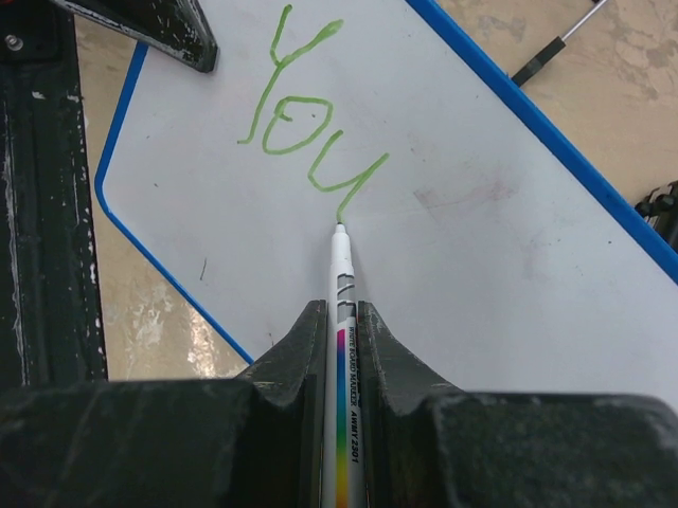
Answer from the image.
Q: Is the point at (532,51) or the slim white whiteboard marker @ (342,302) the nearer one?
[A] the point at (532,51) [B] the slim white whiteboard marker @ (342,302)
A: [B]
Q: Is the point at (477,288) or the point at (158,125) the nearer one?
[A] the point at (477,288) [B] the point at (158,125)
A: [A]
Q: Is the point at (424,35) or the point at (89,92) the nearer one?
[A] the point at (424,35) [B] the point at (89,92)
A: [A]
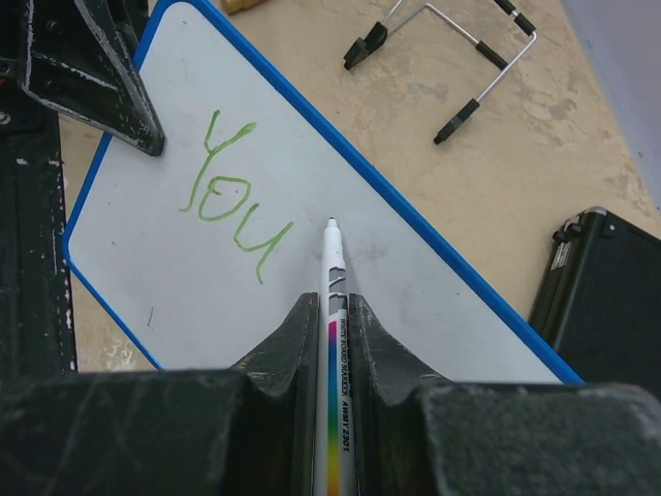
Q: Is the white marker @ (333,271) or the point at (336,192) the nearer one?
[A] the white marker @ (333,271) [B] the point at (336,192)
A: [A]
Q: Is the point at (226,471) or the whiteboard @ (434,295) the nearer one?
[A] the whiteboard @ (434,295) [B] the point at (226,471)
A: [B]
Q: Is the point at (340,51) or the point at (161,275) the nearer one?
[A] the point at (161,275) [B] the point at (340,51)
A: [A]
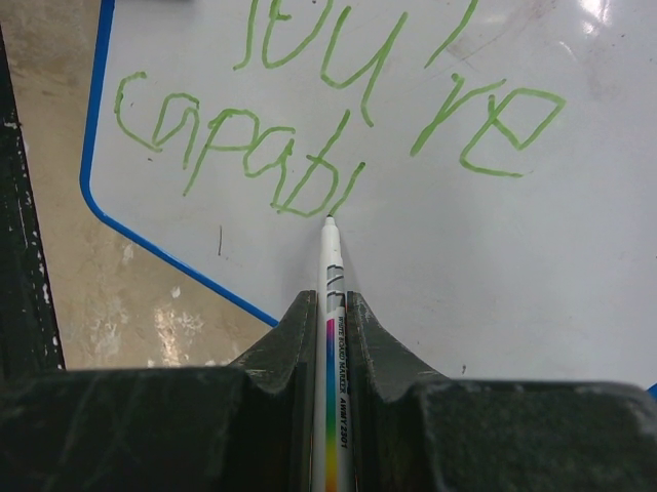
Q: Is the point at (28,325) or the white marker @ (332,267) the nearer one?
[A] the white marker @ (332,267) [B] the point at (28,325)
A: [A]
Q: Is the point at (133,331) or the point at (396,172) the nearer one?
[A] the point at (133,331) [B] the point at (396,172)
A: [B]
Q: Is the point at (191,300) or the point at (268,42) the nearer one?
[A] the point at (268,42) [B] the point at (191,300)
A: [A]
